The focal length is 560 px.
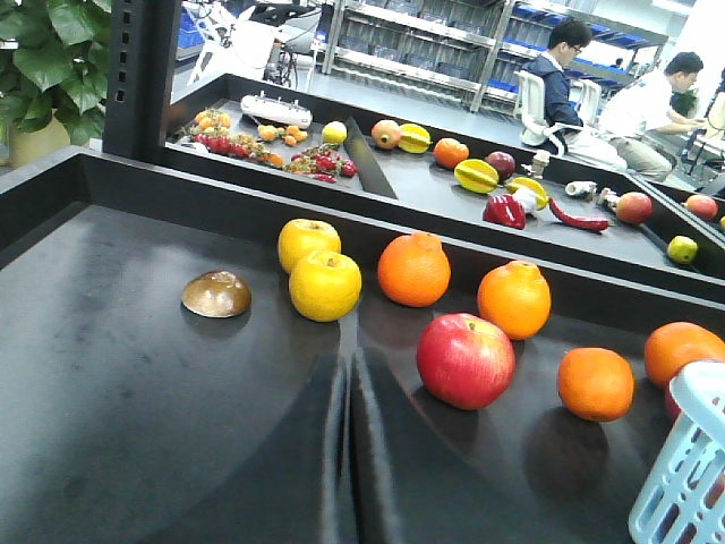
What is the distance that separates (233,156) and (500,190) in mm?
648

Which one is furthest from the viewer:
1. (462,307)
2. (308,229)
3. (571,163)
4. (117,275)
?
(571,163)

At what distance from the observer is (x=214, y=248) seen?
0.74 metres

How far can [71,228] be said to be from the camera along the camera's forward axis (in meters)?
0.69

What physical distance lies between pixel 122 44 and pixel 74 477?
54.2 centimetres

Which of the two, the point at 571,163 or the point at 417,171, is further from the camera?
the point at 571,163

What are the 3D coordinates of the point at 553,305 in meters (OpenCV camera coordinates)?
(0.298, 0.082, 0.823)

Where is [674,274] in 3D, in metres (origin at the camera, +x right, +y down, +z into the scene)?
(0.529, 0.041, 0.919)

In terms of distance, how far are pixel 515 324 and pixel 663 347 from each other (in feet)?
0.57

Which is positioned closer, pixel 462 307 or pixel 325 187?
pixel 462 307

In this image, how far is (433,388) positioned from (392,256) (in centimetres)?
20.9

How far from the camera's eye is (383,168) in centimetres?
130.3

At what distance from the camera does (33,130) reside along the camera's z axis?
204.7cm

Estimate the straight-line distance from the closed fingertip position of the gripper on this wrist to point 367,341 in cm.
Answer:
52.1

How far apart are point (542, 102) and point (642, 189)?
1.98m

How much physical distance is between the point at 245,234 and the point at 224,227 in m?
0.03

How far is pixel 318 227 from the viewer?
71.8 centimetres

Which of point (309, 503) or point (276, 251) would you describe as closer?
point (309, 503)

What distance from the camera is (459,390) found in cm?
53.3

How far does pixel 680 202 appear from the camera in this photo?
1.57 m

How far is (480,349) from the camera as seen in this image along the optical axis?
1.740ft

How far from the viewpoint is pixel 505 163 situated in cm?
140.7

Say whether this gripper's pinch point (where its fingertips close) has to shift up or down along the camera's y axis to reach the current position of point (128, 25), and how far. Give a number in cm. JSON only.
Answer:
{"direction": "up", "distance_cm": 31.1}

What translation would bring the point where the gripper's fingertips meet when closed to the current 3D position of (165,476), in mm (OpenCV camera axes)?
(-131, 131, 281)

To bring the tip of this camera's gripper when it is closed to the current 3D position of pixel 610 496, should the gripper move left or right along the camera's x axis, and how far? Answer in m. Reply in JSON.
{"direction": "right", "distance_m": 0.232}

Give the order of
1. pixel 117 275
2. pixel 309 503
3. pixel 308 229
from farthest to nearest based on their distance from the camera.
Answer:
pixel 308 229, pixel 117 275, pixel 309 503

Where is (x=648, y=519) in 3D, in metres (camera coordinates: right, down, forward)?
(0.234, 0.212, 0.443)
